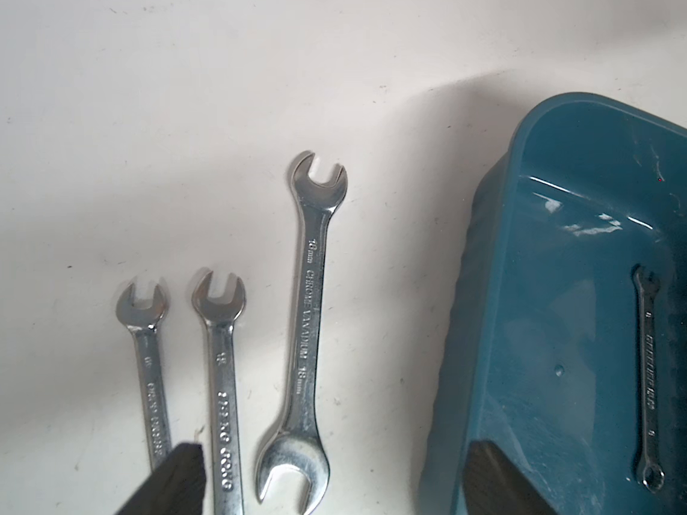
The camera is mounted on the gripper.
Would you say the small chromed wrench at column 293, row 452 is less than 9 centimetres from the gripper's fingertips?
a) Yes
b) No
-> b
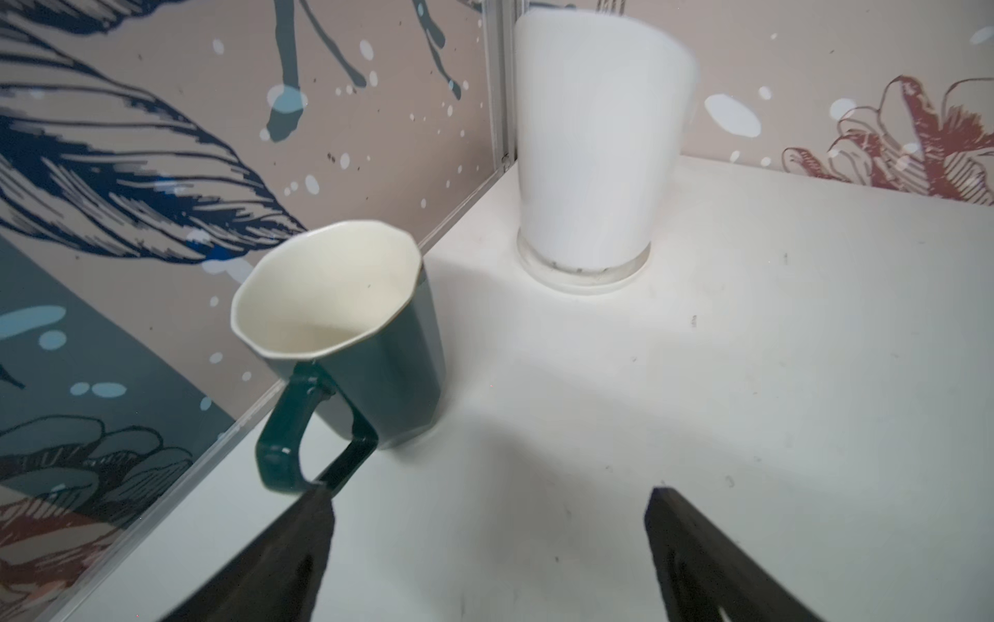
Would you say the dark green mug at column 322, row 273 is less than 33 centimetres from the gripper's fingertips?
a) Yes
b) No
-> a
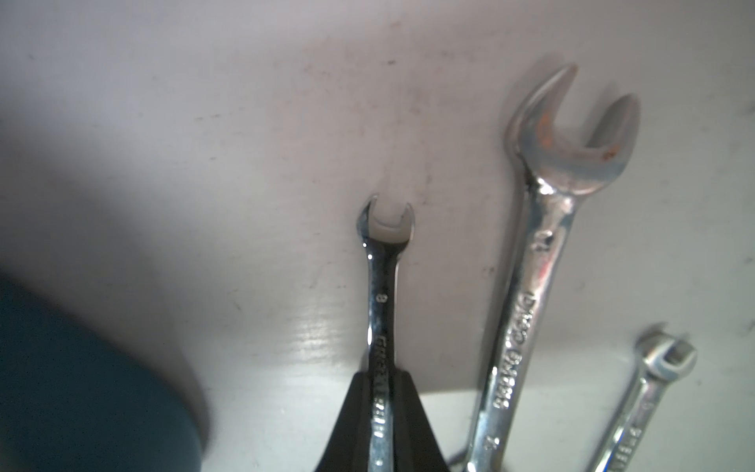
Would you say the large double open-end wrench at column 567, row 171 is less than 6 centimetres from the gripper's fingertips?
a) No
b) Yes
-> a
